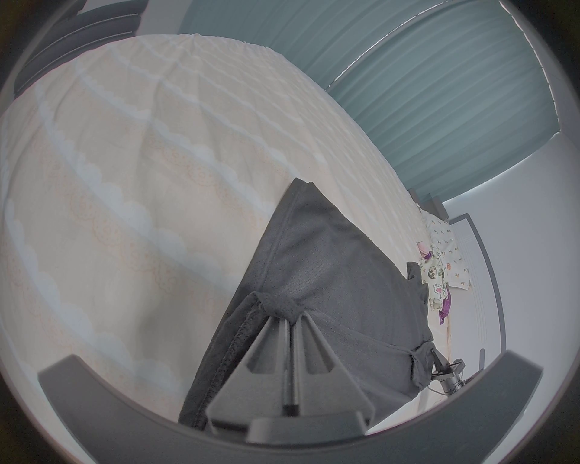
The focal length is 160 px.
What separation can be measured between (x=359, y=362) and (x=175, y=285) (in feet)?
0.66

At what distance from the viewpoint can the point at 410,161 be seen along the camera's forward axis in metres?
1.18

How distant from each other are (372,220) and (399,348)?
253mm

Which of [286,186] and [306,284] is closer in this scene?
[306,284]

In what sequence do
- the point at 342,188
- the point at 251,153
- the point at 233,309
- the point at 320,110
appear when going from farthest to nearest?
the point at 320,110, the point at 342,188, the point at 251,153, the point at 233,309

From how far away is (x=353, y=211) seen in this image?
26.2 cm

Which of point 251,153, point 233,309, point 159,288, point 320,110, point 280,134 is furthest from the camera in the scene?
point 320,110

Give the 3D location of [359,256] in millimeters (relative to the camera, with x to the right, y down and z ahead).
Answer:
(103, 35, 214)

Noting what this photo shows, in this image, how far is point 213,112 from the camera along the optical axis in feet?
0.50

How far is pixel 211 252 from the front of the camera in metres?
0.10

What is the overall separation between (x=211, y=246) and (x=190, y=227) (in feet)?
0.07

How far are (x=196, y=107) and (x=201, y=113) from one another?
0.01 metres

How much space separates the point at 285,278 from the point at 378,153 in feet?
3.36

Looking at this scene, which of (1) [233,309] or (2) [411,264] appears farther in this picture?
(2) [411,264]

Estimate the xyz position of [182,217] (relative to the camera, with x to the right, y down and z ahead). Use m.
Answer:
(-0.076, -0.010, 0.099)

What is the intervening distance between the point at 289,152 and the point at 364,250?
184 mm

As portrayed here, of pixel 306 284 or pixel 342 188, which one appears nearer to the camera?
pixel 306 284

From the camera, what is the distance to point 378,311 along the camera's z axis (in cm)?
19.9

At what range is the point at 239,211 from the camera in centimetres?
13.0

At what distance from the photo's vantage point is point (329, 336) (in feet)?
0.43

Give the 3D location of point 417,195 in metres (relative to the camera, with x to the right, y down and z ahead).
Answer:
(1.454, -0.412, 1.437)

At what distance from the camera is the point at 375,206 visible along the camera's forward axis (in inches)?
13.86

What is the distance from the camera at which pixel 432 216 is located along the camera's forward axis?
1.04 metres
